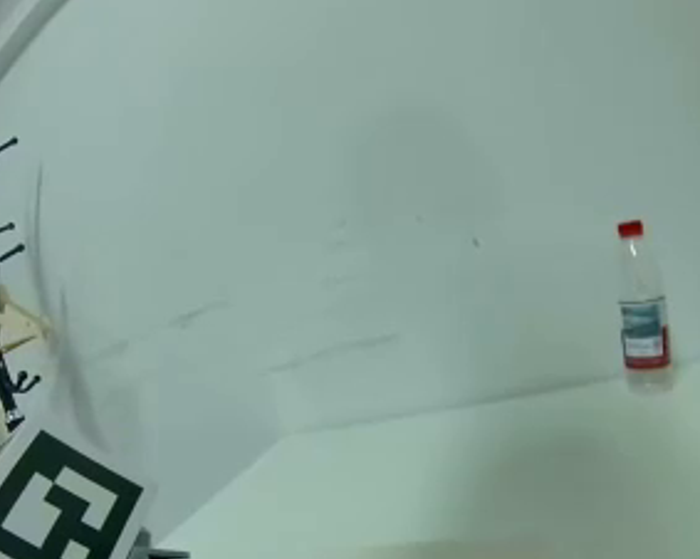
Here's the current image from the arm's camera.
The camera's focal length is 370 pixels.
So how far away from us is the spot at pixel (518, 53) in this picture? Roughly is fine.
0.57 metres
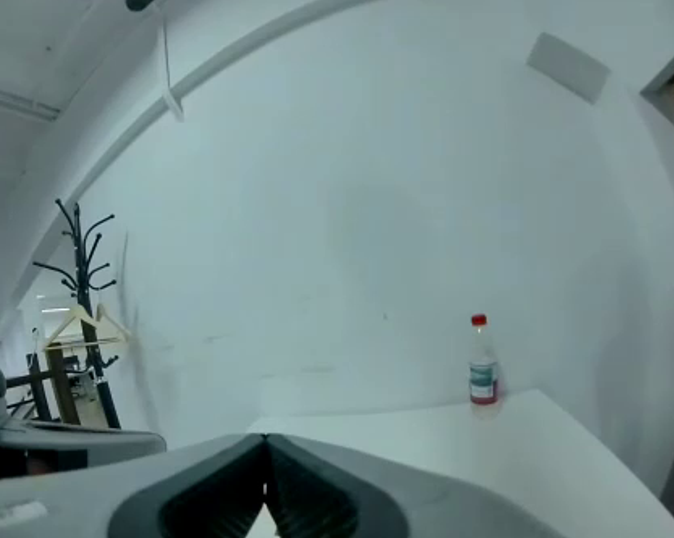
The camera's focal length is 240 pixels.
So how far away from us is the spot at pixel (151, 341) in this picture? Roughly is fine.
0.83 metres
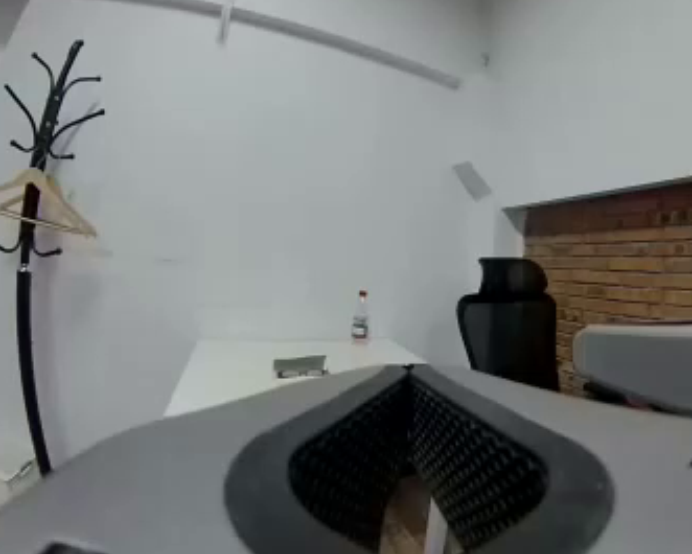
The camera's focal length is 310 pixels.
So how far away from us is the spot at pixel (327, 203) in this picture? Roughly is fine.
1.40 metres
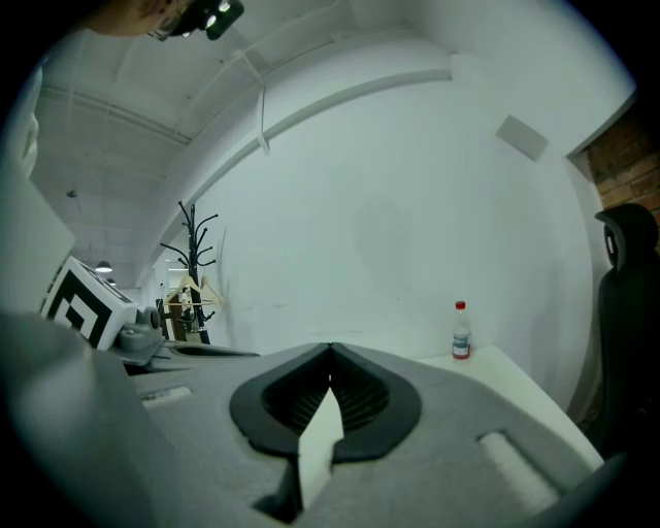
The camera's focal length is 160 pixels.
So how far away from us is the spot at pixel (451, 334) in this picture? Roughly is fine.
0.49 metres
